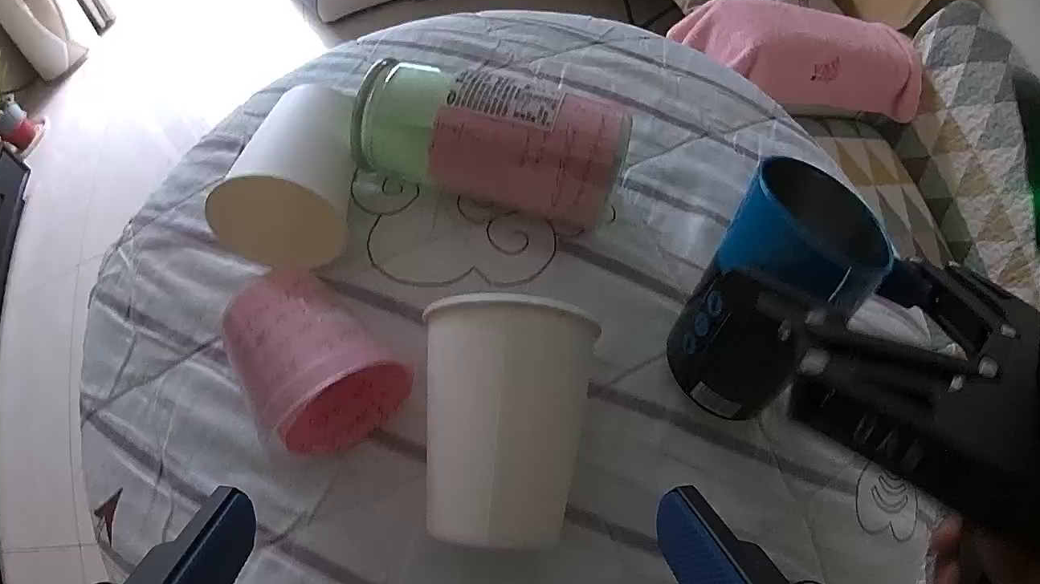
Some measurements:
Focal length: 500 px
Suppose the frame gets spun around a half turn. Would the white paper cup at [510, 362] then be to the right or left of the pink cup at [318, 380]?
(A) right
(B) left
B
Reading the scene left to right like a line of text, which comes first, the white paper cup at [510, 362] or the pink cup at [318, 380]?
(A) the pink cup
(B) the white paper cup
A
